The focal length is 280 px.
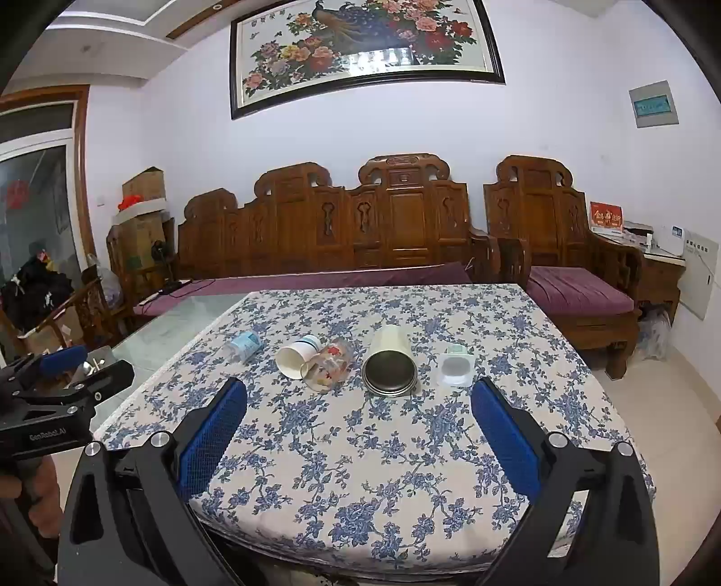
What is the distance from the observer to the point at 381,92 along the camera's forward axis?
4.249ft

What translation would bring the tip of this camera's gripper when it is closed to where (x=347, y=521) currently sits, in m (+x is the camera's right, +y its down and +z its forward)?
(-0.014, 0.213, 0.118)

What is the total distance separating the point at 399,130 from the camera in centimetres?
137.5

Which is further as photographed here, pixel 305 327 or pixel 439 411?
pixel 305 327

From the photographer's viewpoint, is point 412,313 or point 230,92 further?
point 230,92

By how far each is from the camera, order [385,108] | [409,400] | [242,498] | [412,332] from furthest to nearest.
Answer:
1. [385,108]
2. [412,332]
3. [409,400]
4. [242,498]

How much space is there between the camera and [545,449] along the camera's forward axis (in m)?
0.060

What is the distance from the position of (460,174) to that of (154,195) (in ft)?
7.539

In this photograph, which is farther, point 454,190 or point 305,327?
point 454,190

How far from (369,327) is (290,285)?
86.8 cm

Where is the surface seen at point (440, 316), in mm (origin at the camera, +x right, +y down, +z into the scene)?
(213, 32, 699)

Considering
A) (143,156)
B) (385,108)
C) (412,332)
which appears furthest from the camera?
(143,156)

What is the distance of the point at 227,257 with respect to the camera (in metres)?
1.779

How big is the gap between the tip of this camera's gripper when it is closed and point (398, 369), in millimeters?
337

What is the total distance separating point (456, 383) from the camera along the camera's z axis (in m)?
0.445

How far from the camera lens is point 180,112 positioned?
151.9 centimetres

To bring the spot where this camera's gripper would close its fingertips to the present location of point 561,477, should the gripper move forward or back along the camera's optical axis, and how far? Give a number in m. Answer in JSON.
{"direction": "back", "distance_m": 0.082}

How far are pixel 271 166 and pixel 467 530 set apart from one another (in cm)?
192.7

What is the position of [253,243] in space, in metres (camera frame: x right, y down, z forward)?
(-0.703, -0.405, 1.719)

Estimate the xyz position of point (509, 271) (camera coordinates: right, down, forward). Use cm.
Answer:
(61.8, -13.4, 101.3)

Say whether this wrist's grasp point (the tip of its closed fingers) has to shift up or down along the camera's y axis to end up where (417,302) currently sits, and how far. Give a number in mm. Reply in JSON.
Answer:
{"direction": "up", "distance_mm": 42}

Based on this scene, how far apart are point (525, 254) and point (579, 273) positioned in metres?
0.621

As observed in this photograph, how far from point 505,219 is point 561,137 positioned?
2.397ft

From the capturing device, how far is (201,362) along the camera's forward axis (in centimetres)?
59.2

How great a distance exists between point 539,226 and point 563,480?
1679mm

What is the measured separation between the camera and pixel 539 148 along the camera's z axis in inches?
47.55

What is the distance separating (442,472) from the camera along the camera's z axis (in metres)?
0.296
